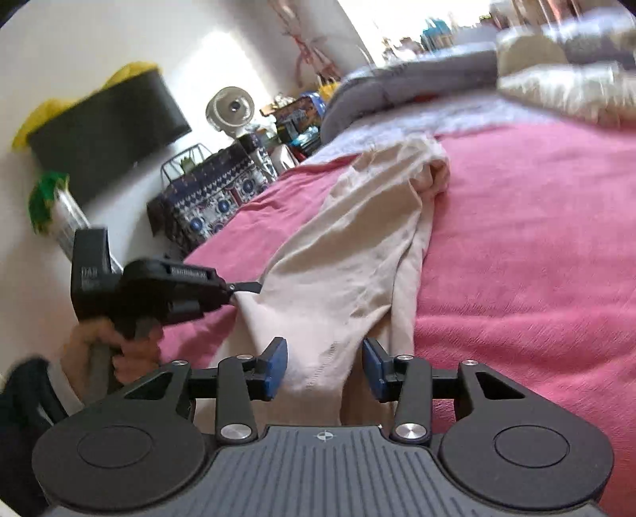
1. Say which is nearer to the lens: point [93, 263] or point [525, 397].
point [525, 397]
2. Between point [214, 196] and point [324, 175], which is nearer the lens?
point [324, 175]
3. Point [135, 120] and point [574, 225]: which one is nearer to the camera?
point [574, 225]
4. What's the range from the camera to point [548, 389]?
10.3cm
5. Quick check: how far is point [574, 225] from point [548, 389]?
15.8cm
